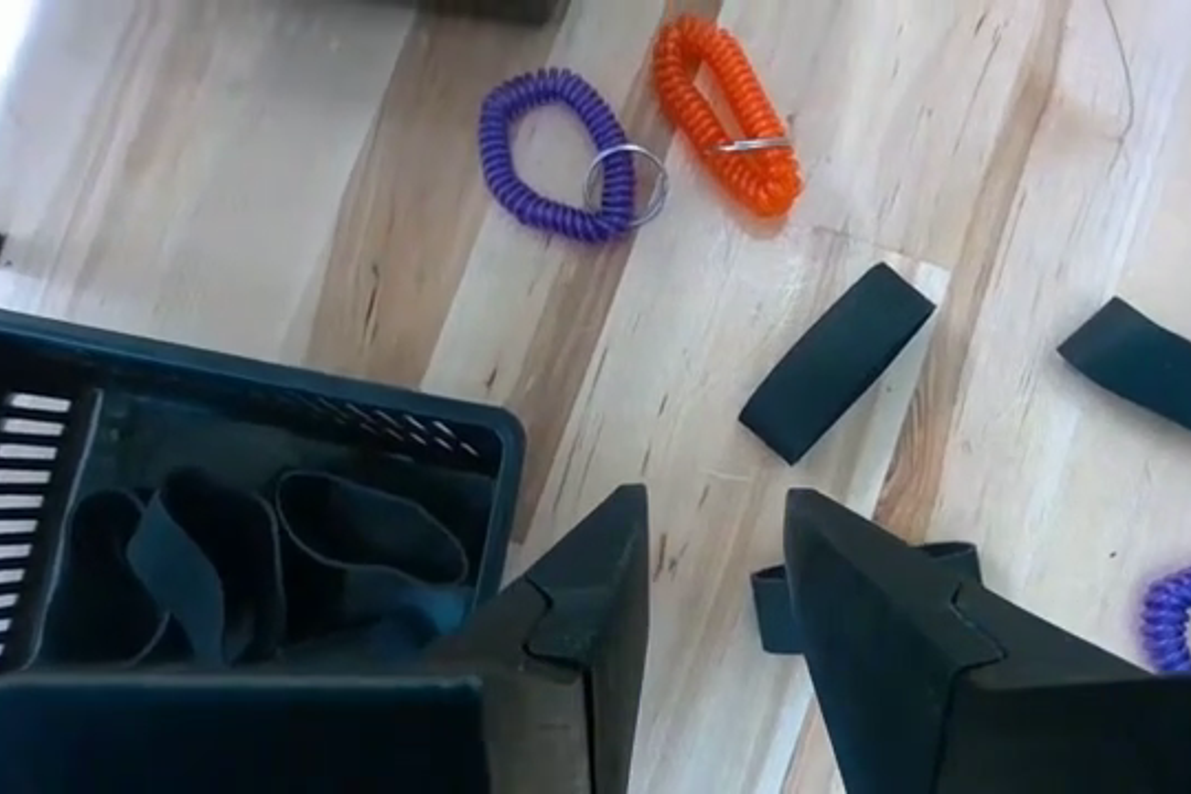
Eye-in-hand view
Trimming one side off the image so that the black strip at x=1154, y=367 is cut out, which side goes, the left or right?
Right

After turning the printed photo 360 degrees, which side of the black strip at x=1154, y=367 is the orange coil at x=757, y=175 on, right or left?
Left

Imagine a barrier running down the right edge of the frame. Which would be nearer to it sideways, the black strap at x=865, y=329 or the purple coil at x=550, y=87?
The black strap

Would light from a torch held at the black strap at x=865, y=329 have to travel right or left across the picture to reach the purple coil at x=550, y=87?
Left

